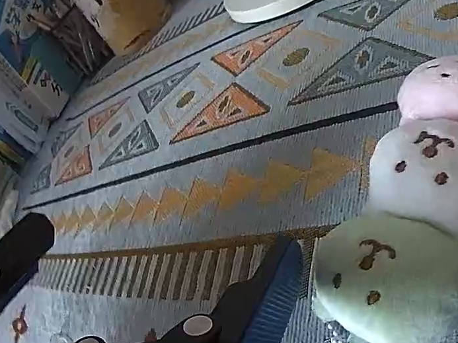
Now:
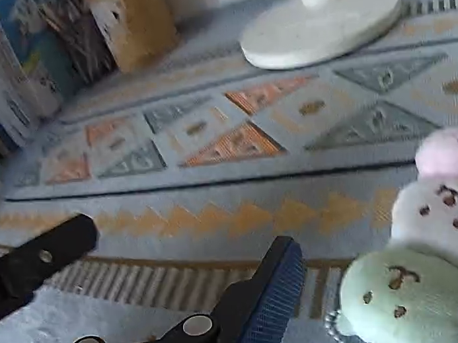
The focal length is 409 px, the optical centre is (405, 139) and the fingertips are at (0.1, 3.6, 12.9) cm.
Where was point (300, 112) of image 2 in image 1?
[284, 64]
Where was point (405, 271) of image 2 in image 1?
[379, 245]
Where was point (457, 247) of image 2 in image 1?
[442, 208]
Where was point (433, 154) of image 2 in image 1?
[414, 93]
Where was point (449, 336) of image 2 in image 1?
[435, 324]
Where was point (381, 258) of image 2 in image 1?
[353, 229]
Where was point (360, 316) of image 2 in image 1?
[331, 302]
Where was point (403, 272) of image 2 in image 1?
[376, 247]
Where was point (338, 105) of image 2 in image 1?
[322, 50]
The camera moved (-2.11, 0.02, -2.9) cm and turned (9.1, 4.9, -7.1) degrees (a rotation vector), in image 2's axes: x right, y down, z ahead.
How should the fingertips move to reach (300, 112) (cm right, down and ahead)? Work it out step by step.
Match in image 1: (284, 64)
Lens distortion: small
With the camera's turn undone = (284, 64) rotated by (-9.1, -4.9, 7.1) degrees = (254, 112)
Parallax in x = 254 - 300 = -46 px
Pixels from centre = 254 - 405 = -151 px
Depth = (focal length * move right - pixels from centre * move ahead) / parallax = (409 * (-2.11) - (-151) * (-2.9)) / (-46) = (-862.99 - 437.9) / (-46) = -1300.89 / (-46) = 28.3 cm
Right of the camera = (x - centre x) * depth / focal length = (300 - 405) * 28.3 / 409 = -7.3 cm
Down from the camera = (y - centre y) * depth / focal length = (112 - 139) * 28.3 / 409 = -1.9 cm
Offset = (right, down, depth) - fingertips = (-7.3, -1.9, 28.3) - (0.1, 3.6, 12.9) = (-7.4, -5.5, 15.4) cm
Is that point where the fingertips would close? no
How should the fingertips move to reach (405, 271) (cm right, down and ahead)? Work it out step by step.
Match in image 1: (379, 245)
Lens distortion: small
With the camera's turn undone = (379, 245) rotated by (-9.1, -4.9, 7.1) degrees = (323, 313)
Parallax in x = 323 - 405 = -82 px
Pixels from centre = 323 - 405 = -82 px
Depth = (focal length * move right - pixels from centre * move ahead) / parallax = (409 * (-2.11) - (-82) * (-2.9)) / (-82) = (-862.99 - 237.8) / (-82) = -1100.79 / (-82) = 13.4 cm
Right of the camera: about 0.0 cm
Down from the camera: about 4.5 cm
Offset = (right, down, depth) - fingertips = (0.0, 4.5, 13.4) - (0.1, 3.6, 12.9) = (-0.1, 0.9, 0.5) cm
Is that point where the fingertips would close? yes
